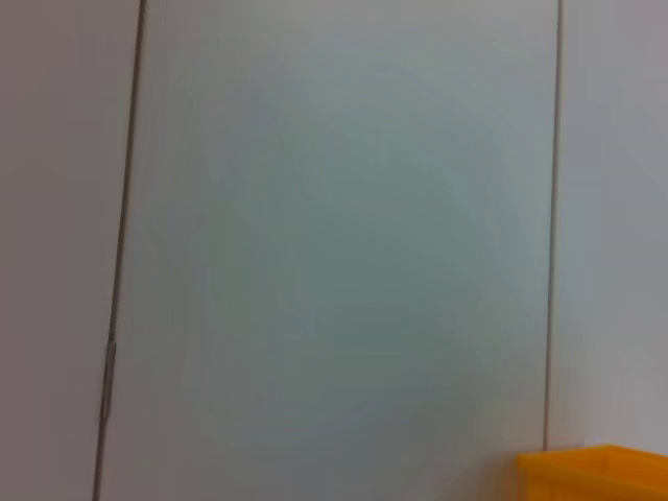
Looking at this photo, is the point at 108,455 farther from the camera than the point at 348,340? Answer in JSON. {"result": false}
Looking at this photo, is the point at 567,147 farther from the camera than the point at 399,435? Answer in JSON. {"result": true}
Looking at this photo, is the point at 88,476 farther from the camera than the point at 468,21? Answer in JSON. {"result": false}
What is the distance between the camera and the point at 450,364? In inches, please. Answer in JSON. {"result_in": 21.2}
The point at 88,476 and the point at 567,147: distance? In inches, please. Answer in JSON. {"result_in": 20.1}
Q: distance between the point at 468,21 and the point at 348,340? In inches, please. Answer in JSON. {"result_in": 11.5}
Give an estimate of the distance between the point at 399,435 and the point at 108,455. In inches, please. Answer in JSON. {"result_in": 8.9}
